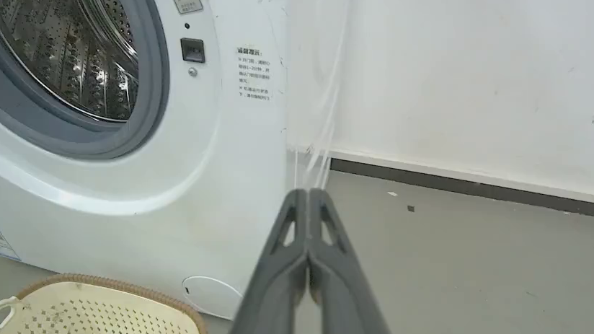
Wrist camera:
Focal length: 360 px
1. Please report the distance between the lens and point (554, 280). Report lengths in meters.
Somewhere near 0.721 m.
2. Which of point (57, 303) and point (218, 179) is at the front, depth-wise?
point (218, 179)
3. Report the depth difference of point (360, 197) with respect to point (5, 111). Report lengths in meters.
Something like 0.441 m.
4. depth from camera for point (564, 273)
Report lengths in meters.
The camera is 0.733 m from point (564, 273).
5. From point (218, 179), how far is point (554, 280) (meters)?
Roughly 0.742 m.
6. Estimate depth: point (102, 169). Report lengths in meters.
It's about 0.489 m away.
